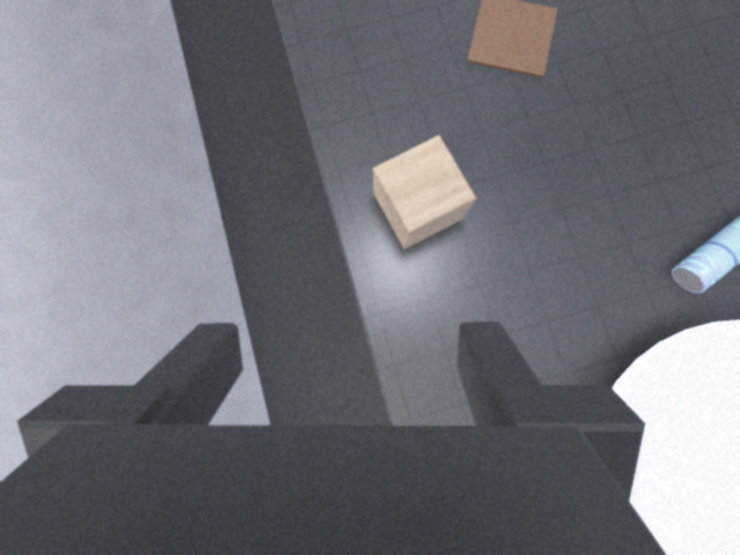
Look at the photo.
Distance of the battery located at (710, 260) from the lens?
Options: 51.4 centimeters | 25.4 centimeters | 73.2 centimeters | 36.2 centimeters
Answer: 25.4 centimeters
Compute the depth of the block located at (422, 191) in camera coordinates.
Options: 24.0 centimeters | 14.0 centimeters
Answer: 24.0 centimeters
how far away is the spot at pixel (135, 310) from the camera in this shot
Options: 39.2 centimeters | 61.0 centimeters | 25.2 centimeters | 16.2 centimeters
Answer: 61.0 centimeters
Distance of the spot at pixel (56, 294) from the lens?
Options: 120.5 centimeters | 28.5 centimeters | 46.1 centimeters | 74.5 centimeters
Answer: 46.1 centimeters
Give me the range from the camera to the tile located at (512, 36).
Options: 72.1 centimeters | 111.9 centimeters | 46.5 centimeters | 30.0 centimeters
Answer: 30.0 centimeters
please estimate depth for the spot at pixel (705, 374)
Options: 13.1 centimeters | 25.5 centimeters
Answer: 25.5 centimeters
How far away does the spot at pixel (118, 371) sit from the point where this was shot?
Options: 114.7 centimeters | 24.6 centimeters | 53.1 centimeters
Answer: 53.1 centimeters
